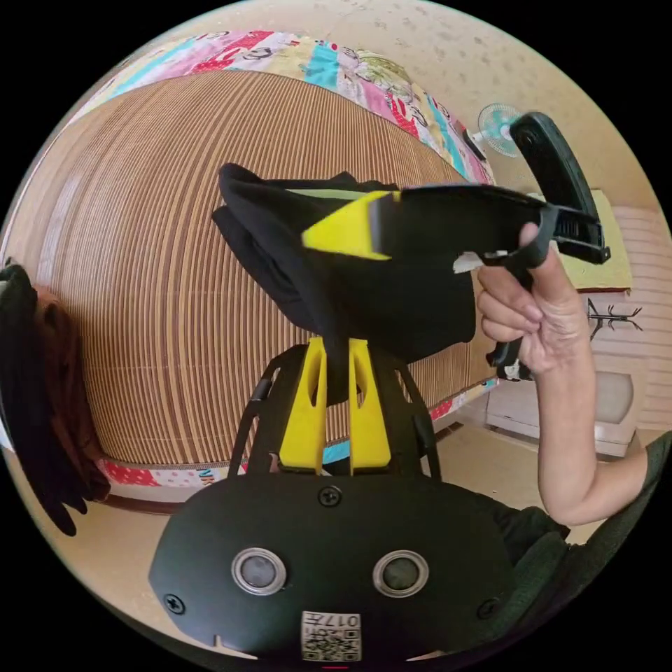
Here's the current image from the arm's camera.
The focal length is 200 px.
Between the surface at [253, 286] and the surface at [484, 346], the one more in the foreground is the surface at [253, 286].
The Euclidean distance from the surface at [271, 310] to the surface at [493, 382] measures 85 cm.
The surface at [455, 349] sits deeper in the scene than the surface at [271, 310], by 21 cm.
From the surface at [485, 348] to the surface at [455, 349] it is 25 cm.
